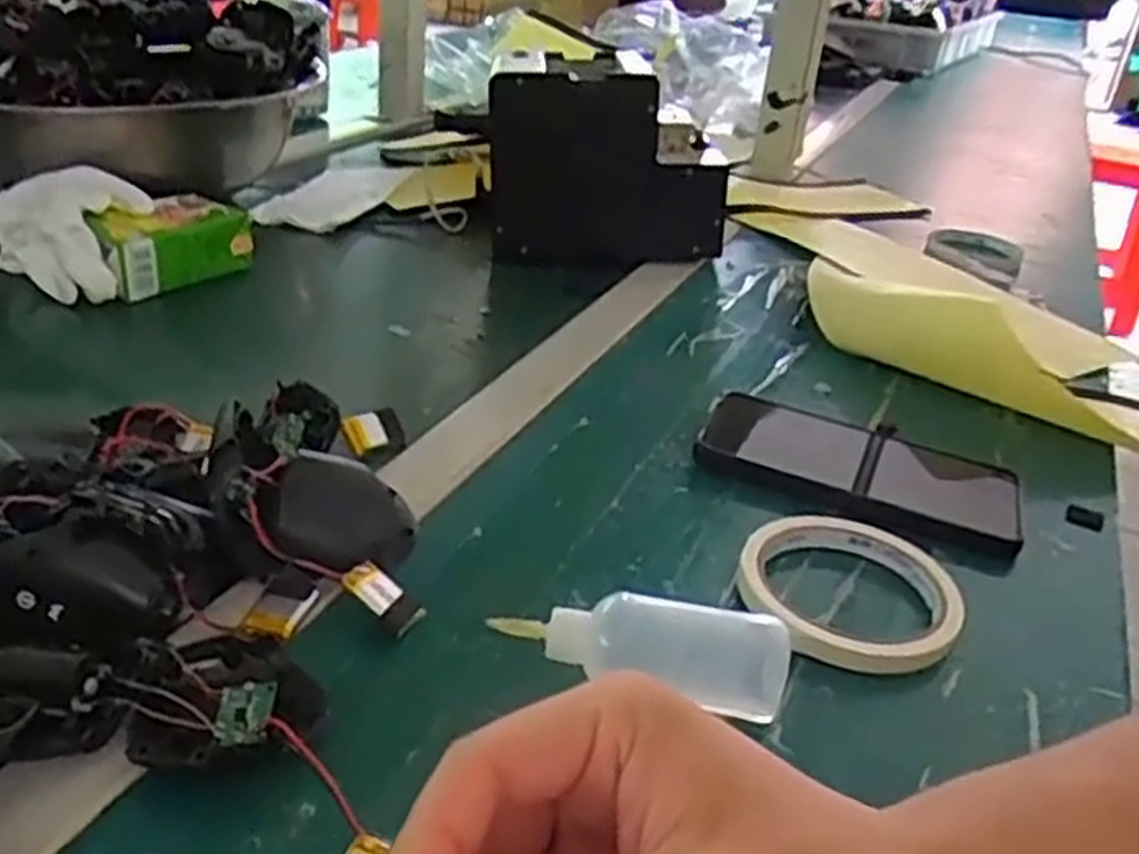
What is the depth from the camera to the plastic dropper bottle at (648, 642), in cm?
37.9
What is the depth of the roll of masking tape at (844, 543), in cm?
44.0
